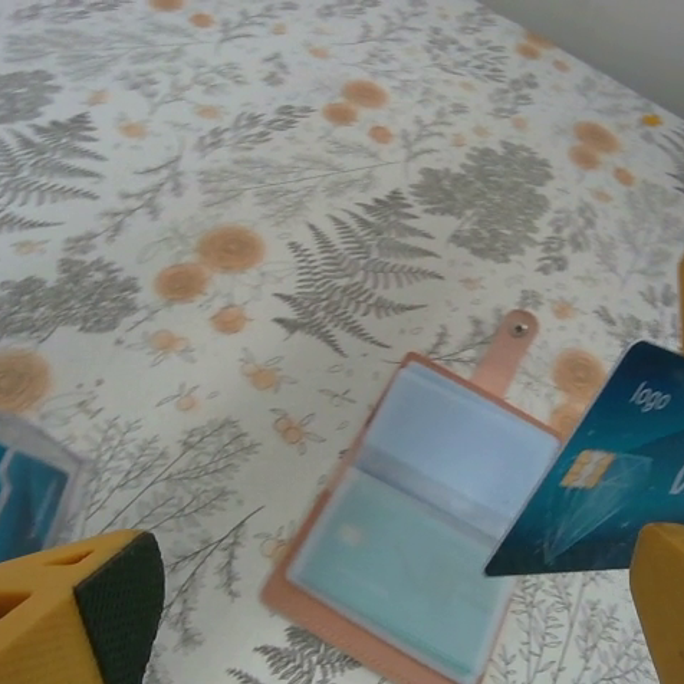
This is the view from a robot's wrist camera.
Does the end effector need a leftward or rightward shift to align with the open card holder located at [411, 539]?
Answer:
I'd say right.
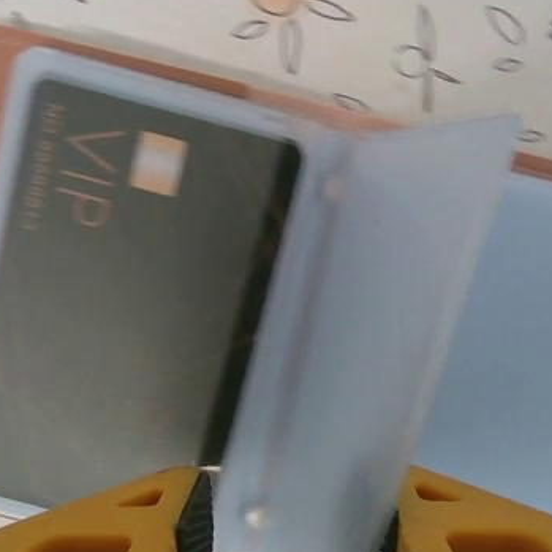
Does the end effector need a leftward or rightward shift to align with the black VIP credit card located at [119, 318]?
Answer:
I'd say left.
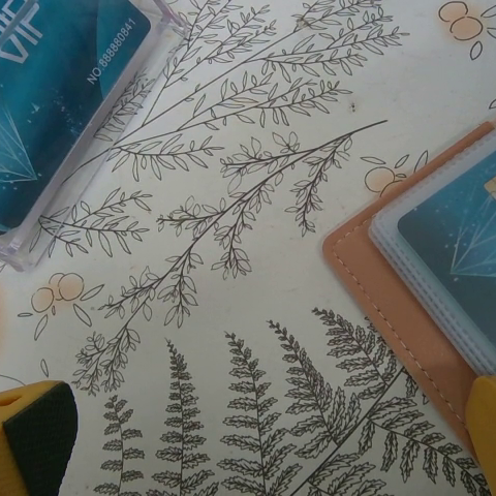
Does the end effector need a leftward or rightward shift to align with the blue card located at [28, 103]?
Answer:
I'd say left.
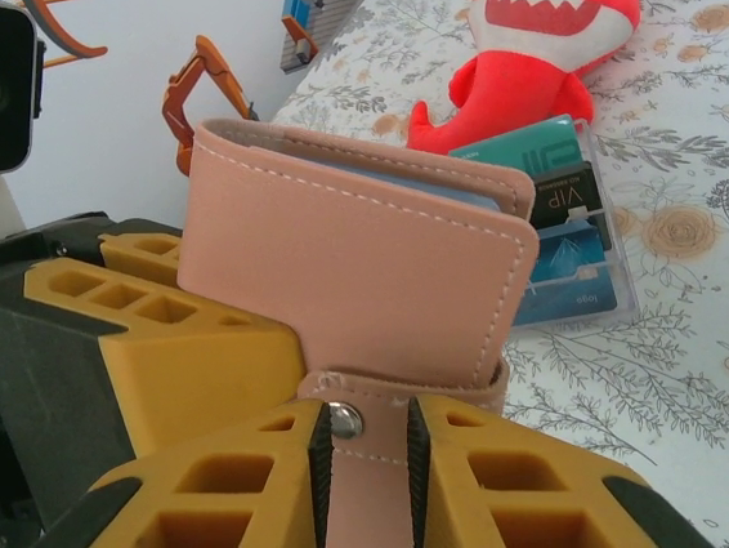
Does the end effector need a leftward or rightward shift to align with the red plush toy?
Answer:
I'd say right.
